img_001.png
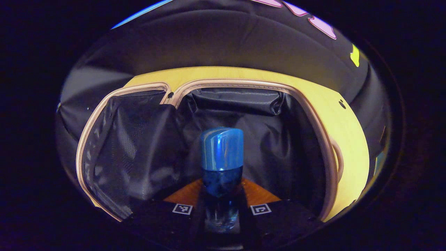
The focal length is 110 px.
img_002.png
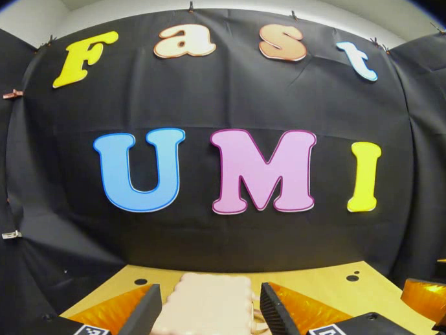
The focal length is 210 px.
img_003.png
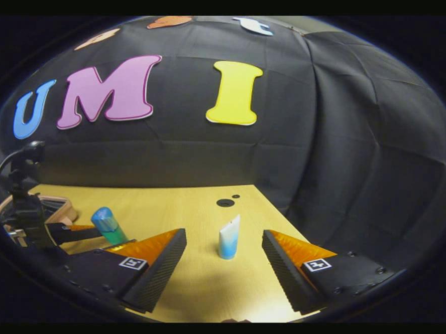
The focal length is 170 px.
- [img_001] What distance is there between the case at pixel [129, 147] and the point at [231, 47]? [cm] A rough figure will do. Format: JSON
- {"result_cm": 38}
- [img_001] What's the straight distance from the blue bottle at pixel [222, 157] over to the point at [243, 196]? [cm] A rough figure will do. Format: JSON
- {"result_cm": 5}
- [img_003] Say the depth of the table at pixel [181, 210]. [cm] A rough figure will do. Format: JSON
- {"result_cm": 40}
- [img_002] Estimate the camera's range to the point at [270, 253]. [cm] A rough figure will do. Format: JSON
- {"result_cm": 71}
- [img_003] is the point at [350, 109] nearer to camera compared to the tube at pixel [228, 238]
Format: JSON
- {"result": false}
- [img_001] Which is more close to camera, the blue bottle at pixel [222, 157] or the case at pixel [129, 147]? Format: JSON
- {"result": "blue bottle"}
